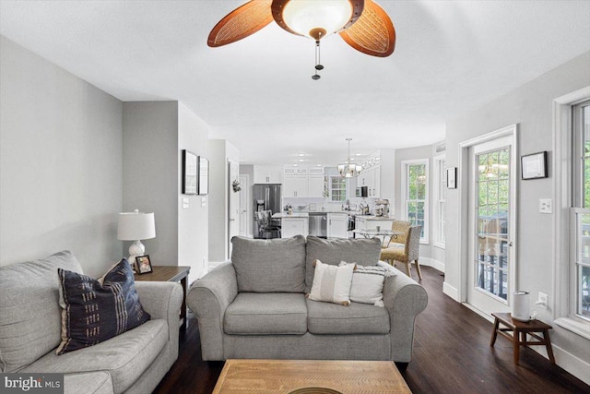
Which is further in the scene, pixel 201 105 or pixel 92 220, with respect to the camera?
pixel 201 105

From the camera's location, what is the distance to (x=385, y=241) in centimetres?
613

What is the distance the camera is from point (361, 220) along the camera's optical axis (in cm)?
765

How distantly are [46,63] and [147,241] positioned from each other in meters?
1.98

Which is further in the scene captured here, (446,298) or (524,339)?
(446,298)

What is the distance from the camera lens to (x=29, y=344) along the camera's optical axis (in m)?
1.78

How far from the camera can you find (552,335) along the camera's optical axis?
2719 mm

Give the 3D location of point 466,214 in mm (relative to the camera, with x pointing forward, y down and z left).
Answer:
(4160, 223, -2174)

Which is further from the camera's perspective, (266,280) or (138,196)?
(138,196)

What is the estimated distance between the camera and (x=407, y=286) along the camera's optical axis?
98.7 inches

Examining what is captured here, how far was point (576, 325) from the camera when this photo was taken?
8.20ft

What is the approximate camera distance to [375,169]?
7.71m

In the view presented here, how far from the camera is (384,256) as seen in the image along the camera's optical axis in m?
5.33

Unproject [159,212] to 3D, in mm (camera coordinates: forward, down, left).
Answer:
(3725, 178, 1548)

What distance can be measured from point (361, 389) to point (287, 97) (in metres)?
2.81

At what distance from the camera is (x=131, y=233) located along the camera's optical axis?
309 cm

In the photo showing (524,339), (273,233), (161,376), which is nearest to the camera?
(161,376)

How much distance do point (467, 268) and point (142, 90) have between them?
4.32 metres

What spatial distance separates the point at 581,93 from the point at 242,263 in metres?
3.05

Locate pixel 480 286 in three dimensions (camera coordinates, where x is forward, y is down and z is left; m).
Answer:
(3.95, 1.08, -2.24)

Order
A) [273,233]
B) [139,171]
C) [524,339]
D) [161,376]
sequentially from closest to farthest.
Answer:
[161,376]
[524,339]
[139,171]
[273,233]

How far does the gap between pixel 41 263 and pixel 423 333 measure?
326cm

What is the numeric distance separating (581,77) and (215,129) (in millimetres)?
4327
